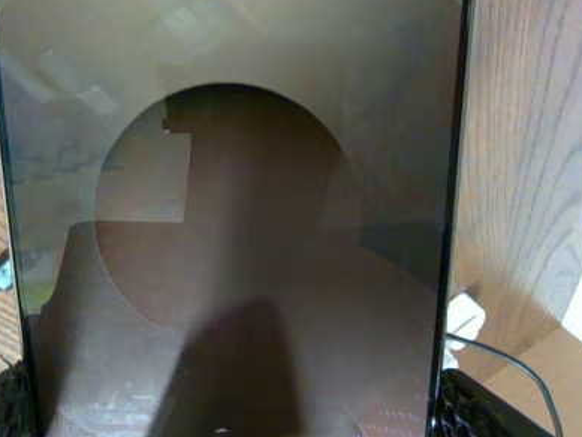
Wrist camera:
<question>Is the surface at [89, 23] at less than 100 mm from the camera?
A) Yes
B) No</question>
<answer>A)</answer>
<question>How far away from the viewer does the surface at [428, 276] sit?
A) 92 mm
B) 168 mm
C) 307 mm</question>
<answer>A)</answer>
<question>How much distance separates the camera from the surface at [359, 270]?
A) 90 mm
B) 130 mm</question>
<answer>A)</answer>
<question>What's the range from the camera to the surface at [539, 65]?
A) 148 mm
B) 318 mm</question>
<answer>B)</answer>
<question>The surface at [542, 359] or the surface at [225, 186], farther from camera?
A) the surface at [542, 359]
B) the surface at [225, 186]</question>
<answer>A)</answer>
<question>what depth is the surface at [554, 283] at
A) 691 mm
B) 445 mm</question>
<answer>A)</answer>
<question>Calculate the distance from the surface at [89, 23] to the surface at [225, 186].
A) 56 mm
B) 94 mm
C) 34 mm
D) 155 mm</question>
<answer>C)</answer>
